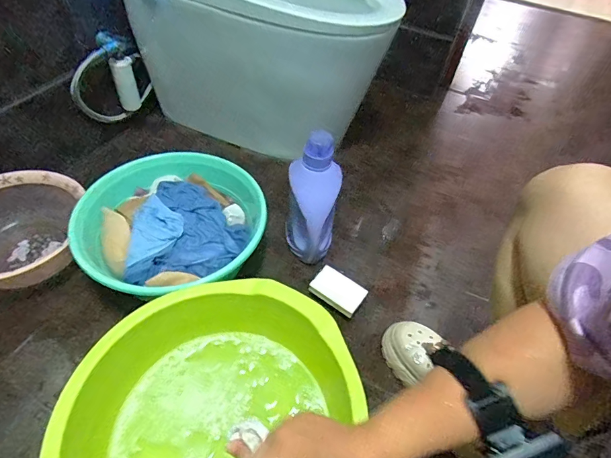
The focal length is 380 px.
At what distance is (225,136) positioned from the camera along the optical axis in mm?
1194

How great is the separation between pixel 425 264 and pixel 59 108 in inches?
39.09

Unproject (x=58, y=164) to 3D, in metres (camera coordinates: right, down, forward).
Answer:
(-0.635, -0.165, 0.977)

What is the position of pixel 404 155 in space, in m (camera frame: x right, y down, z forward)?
(0.326, -0.241, 1.240)

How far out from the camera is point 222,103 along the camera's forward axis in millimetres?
1093

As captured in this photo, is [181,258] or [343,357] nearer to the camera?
[343,357]

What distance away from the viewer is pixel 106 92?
3.345ft

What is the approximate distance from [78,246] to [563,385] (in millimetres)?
754

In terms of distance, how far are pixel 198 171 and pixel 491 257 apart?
2.537 feet

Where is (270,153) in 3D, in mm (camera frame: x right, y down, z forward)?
(-111, -241, 1209)

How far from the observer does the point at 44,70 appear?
886 millimetres

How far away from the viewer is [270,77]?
0.970 meters

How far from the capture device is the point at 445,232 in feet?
3.367

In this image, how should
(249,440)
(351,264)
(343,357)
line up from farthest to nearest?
(351,264)
(343,357)
(249,440)

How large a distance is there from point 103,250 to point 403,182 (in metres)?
0.837

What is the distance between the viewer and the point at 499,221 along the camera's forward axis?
1.071 metres

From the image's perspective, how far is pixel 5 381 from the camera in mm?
690

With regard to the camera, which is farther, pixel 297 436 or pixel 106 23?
pixel 106 23

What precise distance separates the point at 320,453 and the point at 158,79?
1.078m

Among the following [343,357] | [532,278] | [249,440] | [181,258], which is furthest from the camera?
[181,258]

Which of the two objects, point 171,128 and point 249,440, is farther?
point 171,128

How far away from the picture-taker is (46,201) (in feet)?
2.981

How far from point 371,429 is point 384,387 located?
1.448ft
